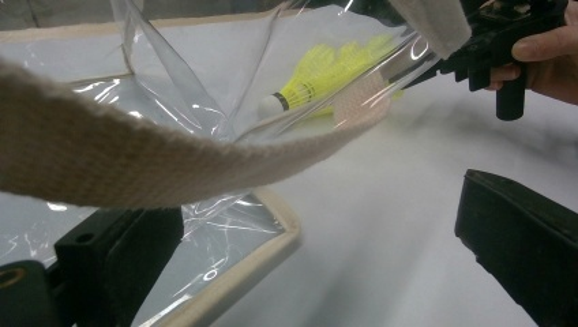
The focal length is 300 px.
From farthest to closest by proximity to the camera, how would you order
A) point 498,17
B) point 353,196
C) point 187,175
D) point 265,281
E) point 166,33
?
1. point 166,33
2. point 498,17
3. point 353,196
4. point 265,281
5. point 187,175

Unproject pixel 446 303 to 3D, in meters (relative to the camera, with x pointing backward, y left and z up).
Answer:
(-0.164, -0.088, -0.078)

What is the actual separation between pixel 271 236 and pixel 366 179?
0.095 m

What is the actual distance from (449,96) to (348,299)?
31.6 cm

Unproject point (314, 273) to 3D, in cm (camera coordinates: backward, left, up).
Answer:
(-16.4, -1.4, -6.1)

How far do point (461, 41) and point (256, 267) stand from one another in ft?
0.428

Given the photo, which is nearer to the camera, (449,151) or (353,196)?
(353,196)

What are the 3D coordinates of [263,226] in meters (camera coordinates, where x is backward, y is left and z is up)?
(-0.177, 0.015, -0.038)

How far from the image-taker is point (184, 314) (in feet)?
0.421

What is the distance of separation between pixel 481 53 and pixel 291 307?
0.257m

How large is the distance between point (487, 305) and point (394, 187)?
0.306ft

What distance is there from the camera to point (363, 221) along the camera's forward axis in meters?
0.198

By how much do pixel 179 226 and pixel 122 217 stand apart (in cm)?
2.3

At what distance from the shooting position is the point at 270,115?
27.5 centimetres

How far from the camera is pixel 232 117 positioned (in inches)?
10.48

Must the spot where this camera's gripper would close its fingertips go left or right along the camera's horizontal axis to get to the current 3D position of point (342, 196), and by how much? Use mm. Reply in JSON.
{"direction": "right", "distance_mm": 29}

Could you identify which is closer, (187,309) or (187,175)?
(187,175)

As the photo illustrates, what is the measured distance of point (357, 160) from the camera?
9.68 inches

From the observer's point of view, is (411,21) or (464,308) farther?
(464,308)

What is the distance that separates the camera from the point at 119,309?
0.203 ft

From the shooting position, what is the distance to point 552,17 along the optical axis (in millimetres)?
237

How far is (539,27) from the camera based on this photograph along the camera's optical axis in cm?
23.9

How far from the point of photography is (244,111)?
0.278 meters

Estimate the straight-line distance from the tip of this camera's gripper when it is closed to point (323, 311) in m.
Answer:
0.077

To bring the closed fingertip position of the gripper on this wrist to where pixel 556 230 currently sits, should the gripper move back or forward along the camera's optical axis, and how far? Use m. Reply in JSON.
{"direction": "back", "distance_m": 0.053}

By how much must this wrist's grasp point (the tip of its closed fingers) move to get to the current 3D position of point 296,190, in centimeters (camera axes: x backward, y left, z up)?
(-9.6, 0.5, -1.1)

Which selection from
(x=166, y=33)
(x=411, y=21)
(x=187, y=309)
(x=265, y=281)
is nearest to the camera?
(x=411, y=21)
